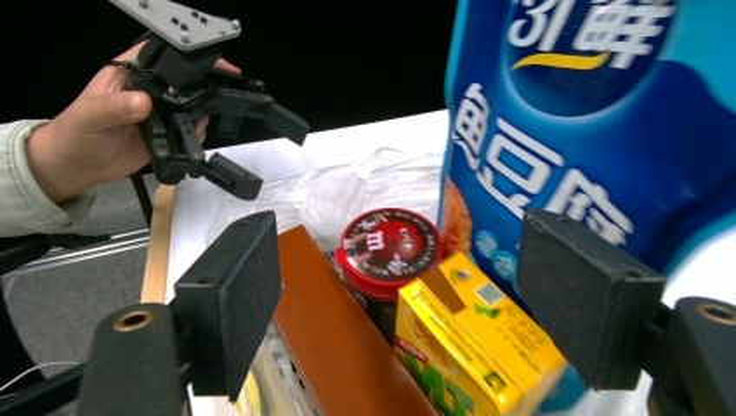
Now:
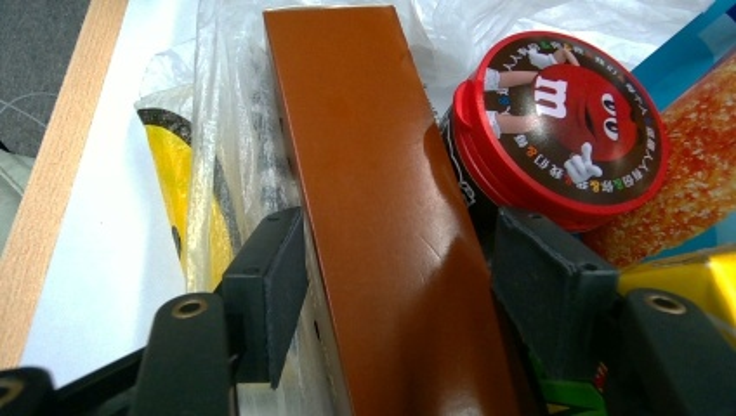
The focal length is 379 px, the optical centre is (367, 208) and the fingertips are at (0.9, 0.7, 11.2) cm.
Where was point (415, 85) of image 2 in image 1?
[319, 257]
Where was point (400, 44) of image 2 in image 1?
[308, 240]
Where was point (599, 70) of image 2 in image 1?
[398, 218]
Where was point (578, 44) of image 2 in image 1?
[386, 210]
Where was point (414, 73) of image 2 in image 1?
[317, 251]
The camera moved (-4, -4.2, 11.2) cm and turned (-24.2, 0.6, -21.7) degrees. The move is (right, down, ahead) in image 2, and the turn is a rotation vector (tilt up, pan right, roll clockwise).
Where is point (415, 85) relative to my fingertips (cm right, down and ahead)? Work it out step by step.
Match in image 1: (319, 257)
Lens distortion: small
Corrected for the turn = (319, 257) rotated by (24.2, -0.6, 21.7) degrees = (329, 74)
Parallax in x = 329 - 415 = -86 px
Pixels from centre = 329 - 367 = -38 px
Depth = (focal length * move right - pixels from centre * move ahead) / parallax = (379 * (-4) - (-38) * 11.2) / (-86) = (-1516 - (-425.6)) / (-86) = -1090.4 / (-86) = 12.7 cm
Right of the camera = (x - centre x) * depth / focal length = (415 - 367) * 12.7 / 379 = 1.6 cm
Down from the camera = (y - centre y) * depth / focal length = (85 - 208) * 12.7 / 379 = -4.1 cm
From the fingertips = (right, down, depth) - fingertips = (1.6, -4.1, 12.7) - (0.9, 0.7, 11.2) = (0.7, -4.8, 1.5) cm
Would the fingertips close on that exact spot? no
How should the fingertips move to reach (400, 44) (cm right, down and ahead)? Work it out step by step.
Match in image 1: (308, 240)
Lens distortion: small
Corrected for the turn = (308, 240) rotated by (24.2, -0.6, 21.7) degrees = (323, 51)
Parallax in x = 323 - 400 = -77 px
Pixels from centre = 323 - 367 = -44 px
Depth = (focal length * move right - pixels from centre * move ahead) / parallax = (379 * (-4) - (-44) * 11.2) / (-77) = (-1516 - (-492.8)) / (-77) = -1023.2 / (-77) = 13.3 cm
Right of the camera = (x - centre x) * depth / focal length = (400 - 367) * 13.3 / 379 = 1.2 cm
Down from the camera = (y - centre y) * depth / focal length = (44 - 208) * 13.3 / 379 = -5.8 cm
From the fingertips = (right, down, depth) - fingertips = (1.2, -5.8, 13.3) - (0.9, 0.7, 11.2) = (0.3, -6.5, 2.1) cm
Would the fingertips close on that exact spot? no
